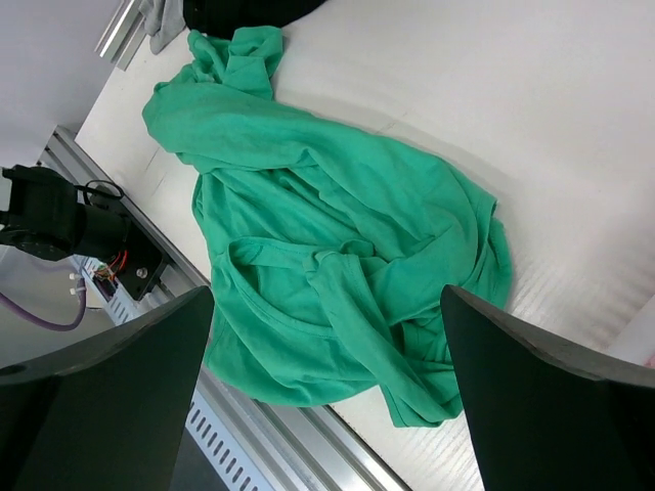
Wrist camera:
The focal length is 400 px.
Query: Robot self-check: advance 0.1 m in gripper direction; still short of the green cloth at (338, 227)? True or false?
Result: true
